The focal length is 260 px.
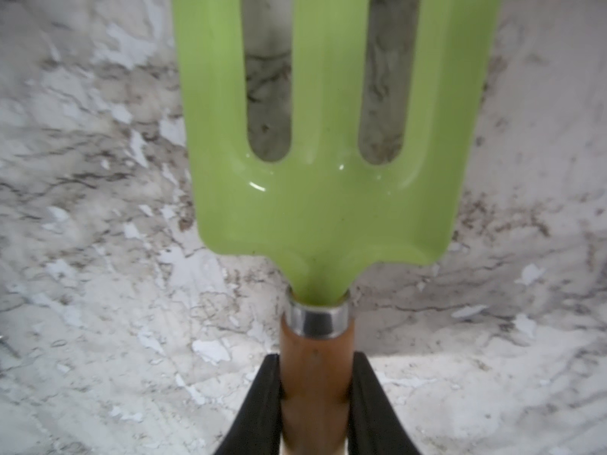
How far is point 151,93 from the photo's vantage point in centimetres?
7.5

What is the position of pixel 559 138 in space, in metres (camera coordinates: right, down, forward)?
(0.070, -0.023, 0.068)

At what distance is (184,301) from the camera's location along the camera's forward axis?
101 millimetres

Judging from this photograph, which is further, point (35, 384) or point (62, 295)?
point (35, 384)

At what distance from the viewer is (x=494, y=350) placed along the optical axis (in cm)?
9.5

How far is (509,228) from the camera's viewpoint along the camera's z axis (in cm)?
7.8

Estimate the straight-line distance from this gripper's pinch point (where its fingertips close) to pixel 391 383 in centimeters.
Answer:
3.7

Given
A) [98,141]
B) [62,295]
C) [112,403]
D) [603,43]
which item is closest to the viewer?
[603,43]

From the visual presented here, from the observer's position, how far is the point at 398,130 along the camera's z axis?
72 millimetres

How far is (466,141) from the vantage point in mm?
67

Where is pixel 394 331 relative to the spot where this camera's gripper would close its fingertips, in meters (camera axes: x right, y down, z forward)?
(0.032, -0.014, 0.001)

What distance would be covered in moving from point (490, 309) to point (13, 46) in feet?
0.551

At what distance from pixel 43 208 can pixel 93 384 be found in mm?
83

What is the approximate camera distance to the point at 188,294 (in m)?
0.099

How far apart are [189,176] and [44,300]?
8.7 cm

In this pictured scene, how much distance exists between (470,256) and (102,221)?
12.7 cm

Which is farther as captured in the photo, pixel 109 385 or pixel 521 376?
pixel 109 385

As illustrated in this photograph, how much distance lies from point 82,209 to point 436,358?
14.0 centimetres

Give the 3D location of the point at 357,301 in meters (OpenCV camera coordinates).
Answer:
(0.020, 0.025, 0.093)

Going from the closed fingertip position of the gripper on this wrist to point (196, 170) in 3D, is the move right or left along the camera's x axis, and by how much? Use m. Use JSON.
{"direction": "left", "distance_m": 0.035}

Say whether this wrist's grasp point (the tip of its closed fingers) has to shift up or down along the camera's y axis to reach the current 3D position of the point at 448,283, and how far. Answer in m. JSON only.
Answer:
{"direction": "up", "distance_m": 0.032}

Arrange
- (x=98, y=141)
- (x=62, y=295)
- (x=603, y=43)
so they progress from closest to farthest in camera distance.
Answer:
(x=603, y=43), (x=98, y=141), (x=62, y=295)

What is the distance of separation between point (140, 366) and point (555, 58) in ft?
0.578

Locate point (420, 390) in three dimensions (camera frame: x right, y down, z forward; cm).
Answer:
(4.9, 6.3, 10.5)

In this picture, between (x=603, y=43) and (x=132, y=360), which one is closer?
(x=603, y=43)

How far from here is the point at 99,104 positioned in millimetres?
77

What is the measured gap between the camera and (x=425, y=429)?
0.370 feet
